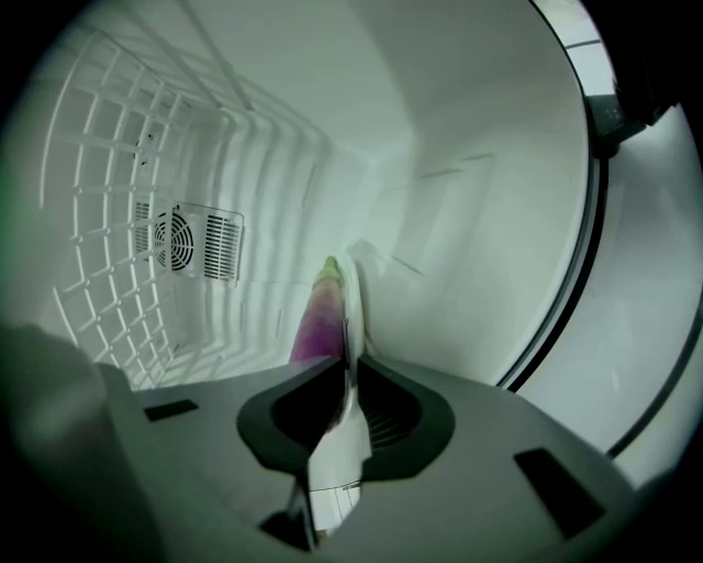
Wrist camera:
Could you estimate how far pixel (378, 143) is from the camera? 15.2 centimetres
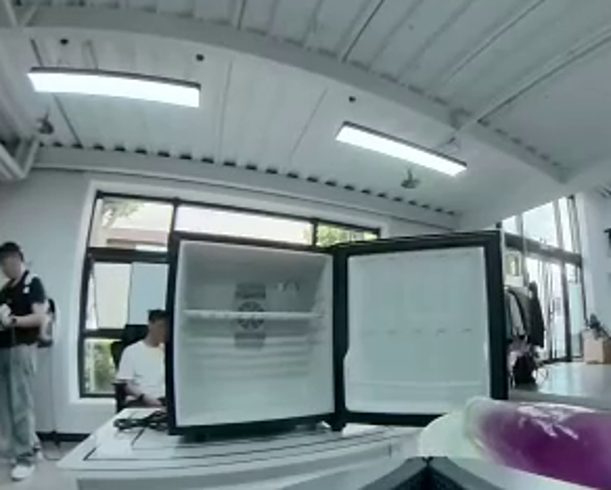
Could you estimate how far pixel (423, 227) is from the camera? 425.1 centimetres
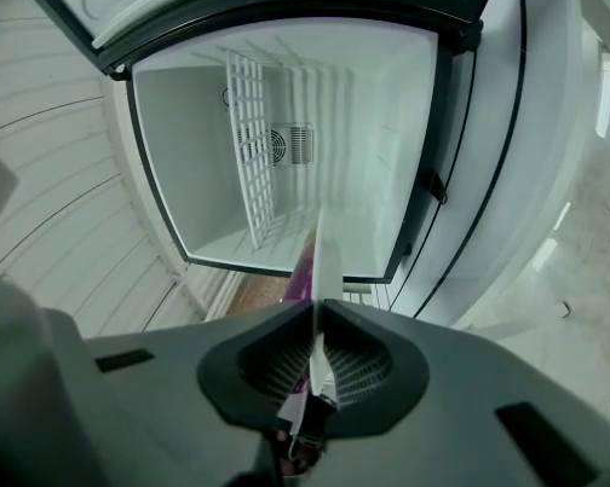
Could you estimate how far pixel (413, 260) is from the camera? 30.6 centimetres
